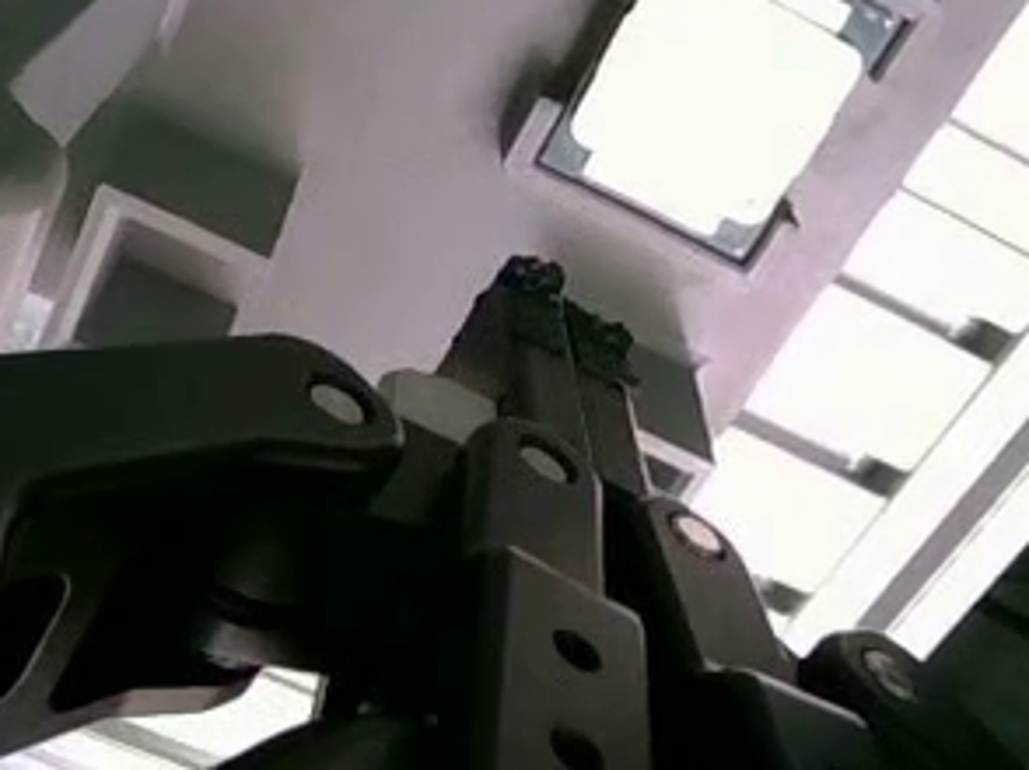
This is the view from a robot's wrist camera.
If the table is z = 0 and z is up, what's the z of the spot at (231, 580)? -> 0.183 m
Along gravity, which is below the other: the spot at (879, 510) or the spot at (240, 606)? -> the spot at (879, 510)
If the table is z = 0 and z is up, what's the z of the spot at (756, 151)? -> 0.019 m
